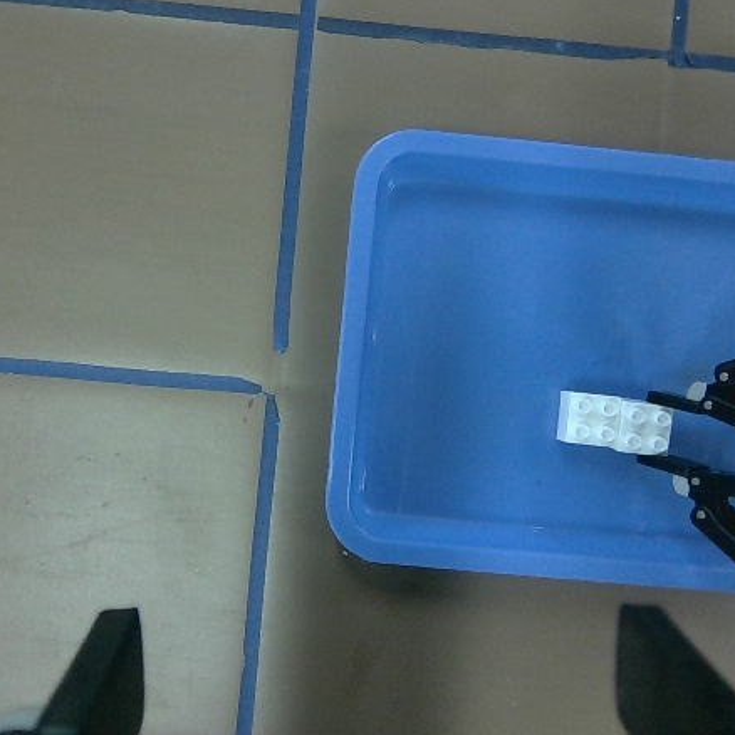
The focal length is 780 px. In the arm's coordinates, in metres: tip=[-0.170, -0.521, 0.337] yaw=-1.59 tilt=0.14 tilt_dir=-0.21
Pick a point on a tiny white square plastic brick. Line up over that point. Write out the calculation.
Tiny white square plastic brick: at (596, 420)
Going straight down, the gripper lands at: (331, 445)
Gap right in the image ≈ 0.167 m
Gap up in the image ≈ 0.011 m
Image right, in the arm's axes = (cos(yaw), sin(yaw)) = (cos(-1.59), sin(-1.59)) = (-0.019, -1.000)
Image up, in the arm's axes = (-sin(yaw), cos(yaw)) = (1.000, -0.019)
Move = gap right · image right + gap up · image up = 0.167 · (-0.019, -1.000) + 0.011 · (1.000, -0.019) = (0.008, -0.167) m
Target = tip + move = (-0.170, -0.521) + (0.008, -0.167) = (-0.162, -0.688) m
Distance to move = √(0.008² + (-0.167)²) = 0.167 m
Lined up to begin with (within 0.02 m)? 0.167 ≥ 0.02, so no
